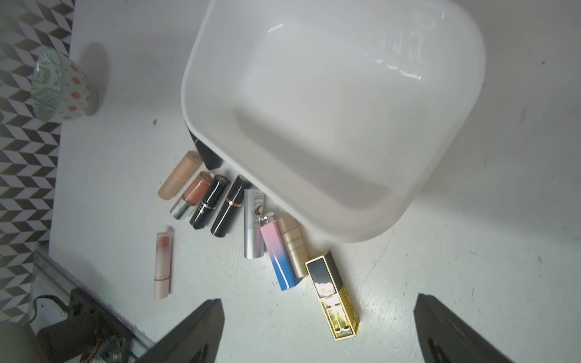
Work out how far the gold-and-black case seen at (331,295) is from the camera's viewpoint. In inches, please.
7.9in
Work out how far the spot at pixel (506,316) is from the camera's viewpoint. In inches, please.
6.3in
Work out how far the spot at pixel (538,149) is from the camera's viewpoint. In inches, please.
6.0in
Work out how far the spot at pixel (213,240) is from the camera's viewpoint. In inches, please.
11.0in
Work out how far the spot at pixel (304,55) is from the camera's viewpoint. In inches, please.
8.8in
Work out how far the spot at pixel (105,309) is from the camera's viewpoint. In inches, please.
14.6in
